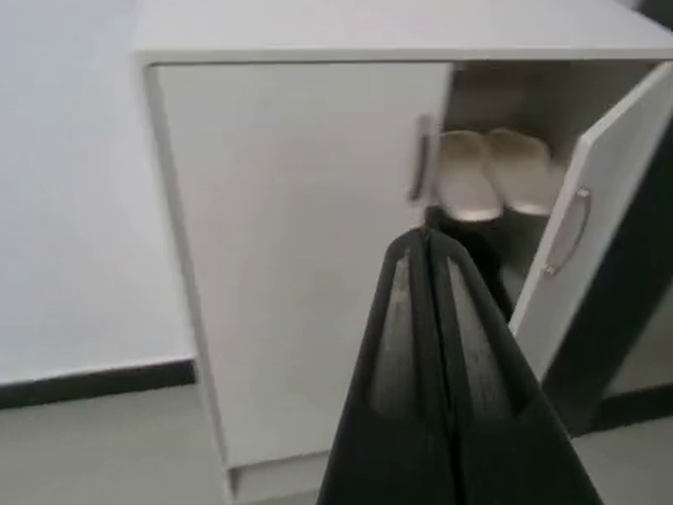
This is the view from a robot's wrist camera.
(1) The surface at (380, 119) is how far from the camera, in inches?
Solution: 17.0 inches, roughly.
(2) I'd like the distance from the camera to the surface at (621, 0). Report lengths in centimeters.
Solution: 67.4 centimeters or so.
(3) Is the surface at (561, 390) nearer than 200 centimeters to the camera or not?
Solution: yes
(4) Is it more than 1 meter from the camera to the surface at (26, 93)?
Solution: no
